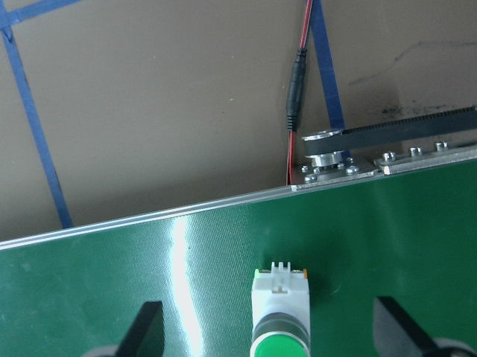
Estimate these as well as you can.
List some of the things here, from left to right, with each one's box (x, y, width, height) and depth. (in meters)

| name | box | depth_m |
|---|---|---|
| red black power cable | [286, 0, 27, 184] | 0.249 |
| metal bracket | [291, 157, 91, 34] | 0.208 |
| metal pulley | [302, 129, 41, 38] | 0.221 |
| black timing belt | [304, 106, 173, 50] | 0.185 |
| metal bracket | [374, 142, 103, 33] | 0.193 |

